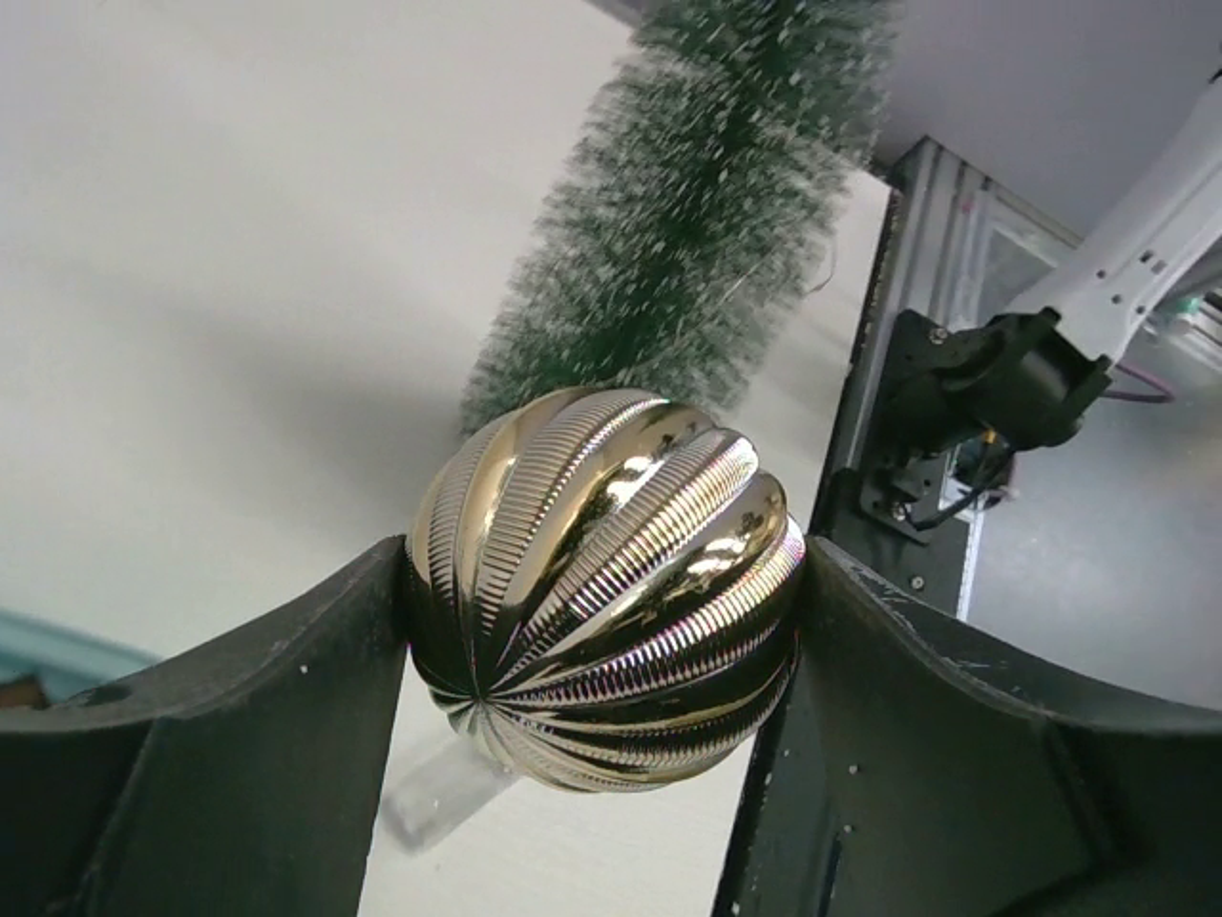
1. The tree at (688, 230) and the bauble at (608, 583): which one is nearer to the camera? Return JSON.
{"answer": "bauble"}
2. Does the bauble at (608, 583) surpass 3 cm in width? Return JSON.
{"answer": true}
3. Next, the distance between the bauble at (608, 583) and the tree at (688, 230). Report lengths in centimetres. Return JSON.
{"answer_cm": 17.7}
